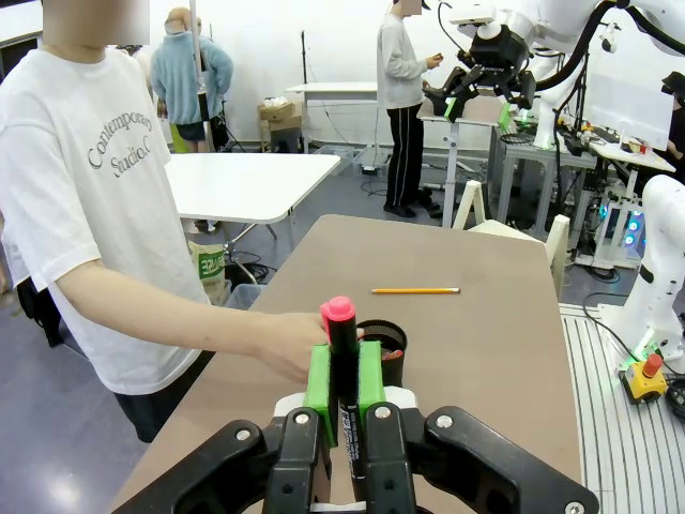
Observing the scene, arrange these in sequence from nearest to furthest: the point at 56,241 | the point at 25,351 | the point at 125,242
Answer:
the point at 56,241, the point at 125,242, the point at 25,351

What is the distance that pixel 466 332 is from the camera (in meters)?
0.67

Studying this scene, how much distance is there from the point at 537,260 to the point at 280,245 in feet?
7.05

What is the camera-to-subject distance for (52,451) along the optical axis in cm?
134.0

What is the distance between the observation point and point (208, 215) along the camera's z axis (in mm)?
1110

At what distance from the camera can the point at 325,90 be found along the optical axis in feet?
10.77

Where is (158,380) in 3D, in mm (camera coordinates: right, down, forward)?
(-345, 212, 640)

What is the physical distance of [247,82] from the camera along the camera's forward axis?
4245 millimetres

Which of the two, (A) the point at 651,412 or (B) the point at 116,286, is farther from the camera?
(A) the point at 651,412

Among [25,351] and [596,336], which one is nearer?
[596,336]

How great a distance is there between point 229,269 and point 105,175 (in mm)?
1926

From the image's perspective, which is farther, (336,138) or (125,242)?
(336,138)

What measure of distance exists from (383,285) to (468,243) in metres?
0.27

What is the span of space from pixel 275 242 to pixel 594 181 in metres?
2.27

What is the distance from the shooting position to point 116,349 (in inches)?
22.51

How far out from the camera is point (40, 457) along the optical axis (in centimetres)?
129.4

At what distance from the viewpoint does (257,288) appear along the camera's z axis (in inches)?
79.37

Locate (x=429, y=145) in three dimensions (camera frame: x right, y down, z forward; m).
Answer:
(0.909, -1.306, 3.997)

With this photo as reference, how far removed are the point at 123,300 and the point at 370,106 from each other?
149.06 inches

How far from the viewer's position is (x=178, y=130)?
110.19 inches

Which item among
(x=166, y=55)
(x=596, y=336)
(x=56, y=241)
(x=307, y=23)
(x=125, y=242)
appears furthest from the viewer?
(x=307, y=23)

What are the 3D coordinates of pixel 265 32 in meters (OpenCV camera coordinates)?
(-0.914, -2.670, 3.829)

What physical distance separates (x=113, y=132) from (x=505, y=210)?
7.515 feet
